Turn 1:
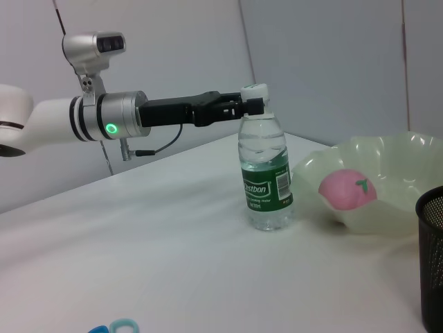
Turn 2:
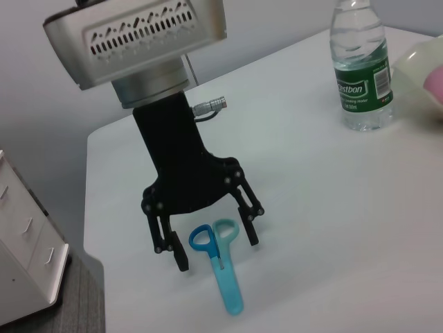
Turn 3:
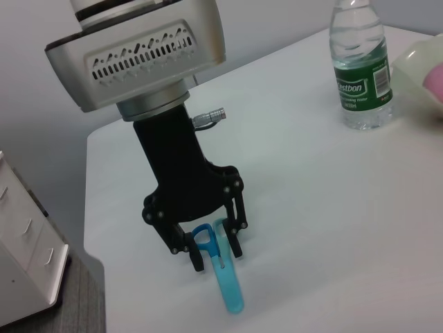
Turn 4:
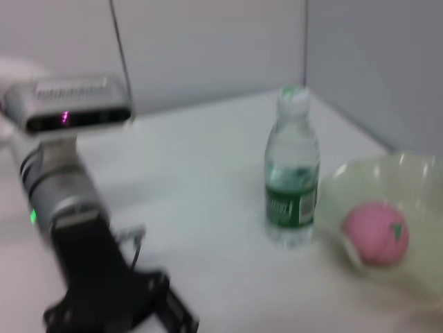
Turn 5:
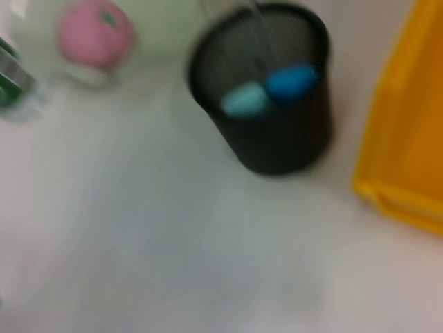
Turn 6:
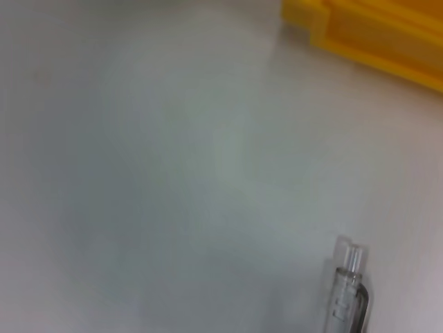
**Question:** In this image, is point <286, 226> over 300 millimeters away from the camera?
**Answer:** No.

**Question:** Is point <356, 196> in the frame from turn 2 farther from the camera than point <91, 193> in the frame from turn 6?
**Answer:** Yes.

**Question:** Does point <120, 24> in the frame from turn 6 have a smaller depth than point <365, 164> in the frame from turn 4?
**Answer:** Yes.

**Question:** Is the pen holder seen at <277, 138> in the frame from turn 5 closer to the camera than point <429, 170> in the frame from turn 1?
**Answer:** Yes.

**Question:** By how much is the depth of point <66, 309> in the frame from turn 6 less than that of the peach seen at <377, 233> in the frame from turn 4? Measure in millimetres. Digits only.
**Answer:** 242

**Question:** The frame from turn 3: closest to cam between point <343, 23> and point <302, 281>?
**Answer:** point <302, 281>

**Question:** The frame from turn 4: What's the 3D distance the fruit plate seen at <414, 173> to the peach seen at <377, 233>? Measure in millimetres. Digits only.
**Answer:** 138

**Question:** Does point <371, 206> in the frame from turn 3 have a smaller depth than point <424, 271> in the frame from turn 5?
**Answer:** No.

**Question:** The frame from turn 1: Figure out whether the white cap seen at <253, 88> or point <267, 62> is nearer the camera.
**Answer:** white cap seen at <253, 88>

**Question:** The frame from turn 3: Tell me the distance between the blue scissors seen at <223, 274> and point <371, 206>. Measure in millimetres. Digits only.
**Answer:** 155

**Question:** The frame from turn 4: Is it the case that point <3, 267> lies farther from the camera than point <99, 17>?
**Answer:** No.

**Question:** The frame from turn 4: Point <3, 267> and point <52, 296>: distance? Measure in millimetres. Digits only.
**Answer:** 90

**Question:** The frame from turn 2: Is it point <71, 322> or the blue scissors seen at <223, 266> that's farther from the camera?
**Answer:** point <71, 322>

